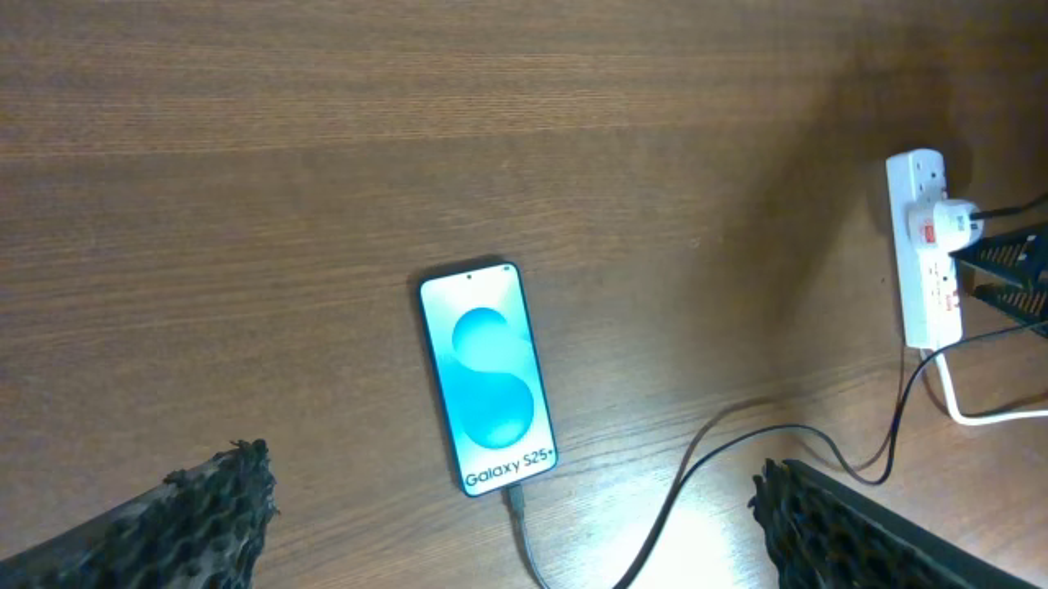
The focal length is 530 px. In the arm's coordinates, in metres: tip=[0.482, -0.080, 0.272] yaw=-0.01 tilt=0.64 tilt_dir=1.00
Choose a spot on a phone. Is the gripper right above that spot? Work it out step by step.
Phone: at (475, 305)
Going straight down, the gripper lands at: (367, 370)
Offset right in the picture ~ 0.071 m
Offset up in the picture ~ 0.046 m
Picture right, in the arm's axes = (cos(yaw), sin(yaw)) = (cos(-0.01), sin(-0.01)) = (1.000, -0.010)
Picture up, in the arm's axes = (-sin(yaw), cos(yaw)) = (0.010, 1.000)
Move = offset right * picture right + offset up * picture up = 0.071 * (1.000, -0.010) + 0.046 * (0.010, 1.000) = (0.071, 0.045) m
New position = tip + move = (0.482, -0.080) + (0.071, 0.045) = (0.553, -0.035) m
Length of the move = sqrt(0.071**2 + 0.045**2) = 0.084 m
Lined up (within 0.02 m)? 0.084 >= 0.02, so no
